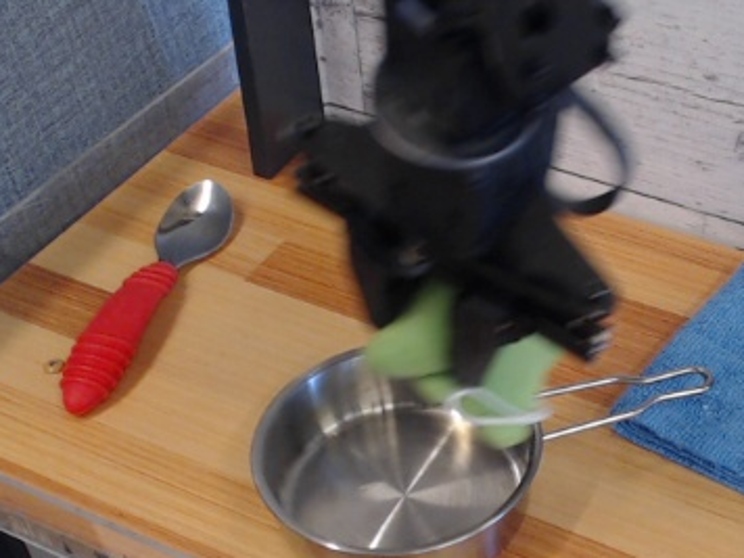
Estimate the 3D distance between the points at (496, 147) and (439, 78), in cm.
2.4
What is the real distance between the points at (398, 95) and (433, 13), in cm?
3.5
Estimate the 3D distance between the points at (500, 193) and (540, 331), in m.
0.04
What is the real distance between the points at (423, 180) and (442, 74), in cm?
4.5
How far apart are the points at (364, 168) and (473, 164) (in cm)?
5.8
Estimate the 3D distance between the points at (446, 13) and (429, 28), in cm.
0.5
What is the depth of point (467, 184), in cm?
31.7
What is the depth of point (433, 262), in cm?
36.7
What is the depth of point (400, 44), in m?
0.29
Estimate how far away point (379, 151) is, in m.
0.36
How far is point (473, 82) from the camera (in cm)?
28.8
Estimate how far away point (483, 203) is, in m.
0.33
